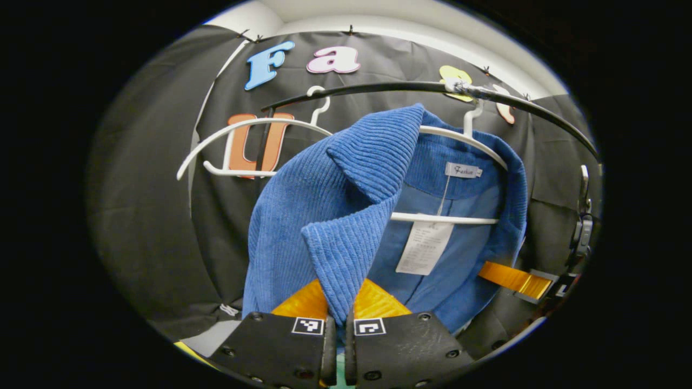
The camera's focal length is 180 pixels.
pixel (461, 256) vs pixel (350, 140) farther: Pixel (461, 256)
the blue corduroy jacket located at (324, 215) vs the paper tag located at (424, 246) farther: The paper tag
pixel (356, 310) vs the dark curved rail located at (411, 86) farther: The dark curved rail located at (411, 86)
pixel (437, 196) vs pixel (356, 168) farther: Pixel (437, 196)
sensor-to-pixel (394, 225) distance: 17 cm
